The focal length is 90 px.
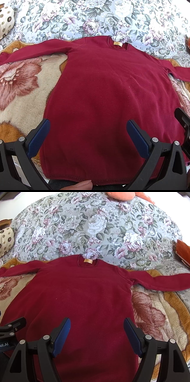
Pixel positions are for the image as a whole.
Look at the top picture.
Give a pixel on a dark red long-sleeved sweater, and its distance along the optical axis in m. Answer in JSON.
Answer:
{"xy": [108, 93], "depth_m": 0.172}

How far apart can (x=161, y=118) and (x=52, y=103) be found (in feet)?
0.748

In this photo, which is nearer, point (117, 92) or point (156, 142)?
point (156, 142)

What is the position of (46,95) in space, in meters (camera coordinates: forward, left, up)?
(0.168, 0.099, -0.002)

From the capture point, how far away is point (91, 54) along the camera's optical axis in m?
0.271

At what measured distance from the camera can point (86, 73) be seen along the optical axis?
0.676ft

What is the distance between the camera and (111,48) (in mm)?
364

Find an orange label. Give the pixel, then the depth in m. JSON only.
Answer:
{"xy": [117, 43], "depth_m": 0.383}

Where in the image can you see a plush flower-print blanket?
(8, 87)

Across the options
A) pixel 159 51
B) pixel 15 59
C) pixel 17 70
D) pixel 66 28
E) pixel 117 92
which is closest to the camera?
pixel 117 92

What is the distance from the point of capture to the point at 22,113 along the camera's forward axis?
0.136 metres

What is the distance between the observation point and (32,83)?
18.1cm

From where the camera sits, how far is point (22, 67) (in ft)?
0.704

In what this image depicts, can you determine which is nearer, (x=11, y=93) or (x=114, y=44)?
(x=11, y=93)

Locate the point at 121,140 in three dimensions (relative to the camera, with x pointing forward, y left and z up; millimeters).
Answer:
(123, -42, -69)

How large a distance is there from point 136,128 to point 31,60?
34.1cm

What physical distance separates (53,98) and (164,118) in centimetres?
24.4

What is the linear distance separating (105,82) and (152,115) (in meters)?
0.122

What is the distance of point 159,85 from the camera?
0.721 ft

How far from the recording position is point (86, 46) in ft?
1.057
